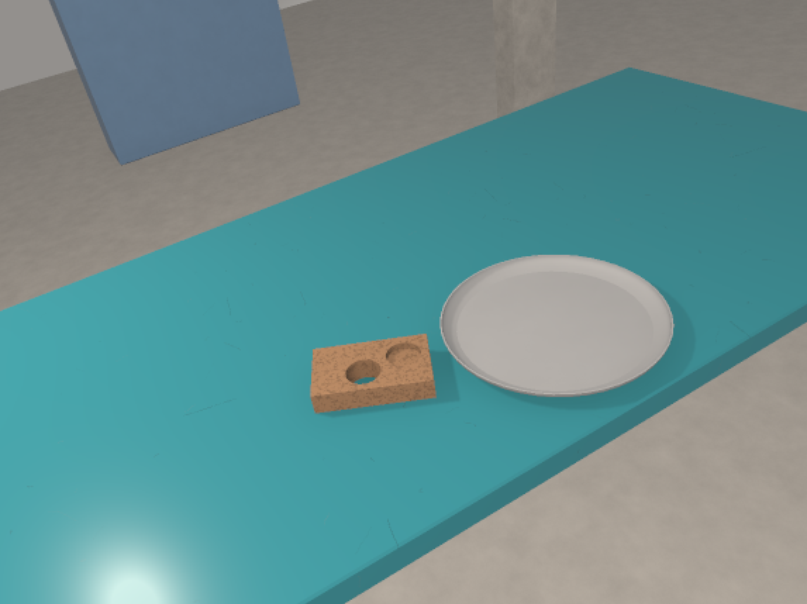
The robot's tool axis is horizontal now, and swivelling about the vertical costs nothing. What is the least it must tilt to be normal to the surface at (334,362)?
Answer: 90°
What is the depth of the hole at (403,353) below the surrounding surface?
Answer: 0.7 centimeters
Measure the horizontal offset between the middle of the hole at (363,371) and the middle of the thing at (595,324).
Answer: 18.9 centimeters
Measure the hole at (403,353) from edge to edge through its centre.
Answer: 3.2 centimeters
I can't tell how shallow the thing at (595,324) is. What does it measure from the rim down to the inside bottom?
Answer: 1.1 centimeters
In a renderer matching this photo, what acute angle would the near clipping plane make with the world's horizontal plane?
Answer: 54°
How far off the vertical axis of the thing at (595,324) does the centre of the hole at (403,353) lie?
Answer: 14.8 centimeters
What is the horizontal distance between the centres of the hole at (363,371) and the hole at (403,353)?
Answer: 4.1 centimeters
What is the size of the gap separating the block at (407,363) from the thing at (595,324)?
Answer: 1.4 centimeters
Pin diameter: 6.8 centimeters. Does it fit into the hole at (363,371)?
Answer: No
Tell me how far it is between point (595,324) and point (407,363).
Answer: 18.3 centimeters
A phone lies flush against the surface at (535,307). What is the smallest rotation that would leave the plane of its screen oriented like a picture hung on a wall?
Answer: 90°
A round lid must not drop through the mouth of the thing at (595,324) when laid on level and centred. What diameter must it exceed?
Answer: 20.9 centimeters
